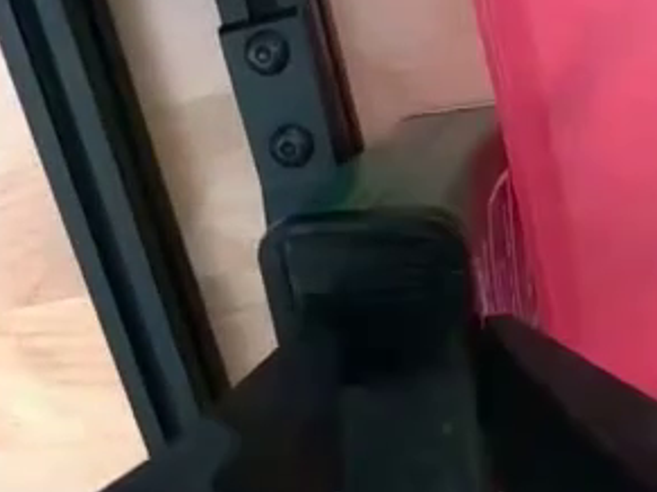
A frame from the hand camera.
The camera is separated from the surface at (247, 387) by 8 cm.
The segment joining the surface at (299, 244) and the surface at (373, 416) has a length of 3 cm.
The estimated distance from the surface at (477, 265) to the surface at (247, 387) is 4 cm.
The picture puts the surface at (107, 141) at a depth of 18 cm.
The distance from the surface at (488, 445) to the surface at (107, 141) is 12 cm.
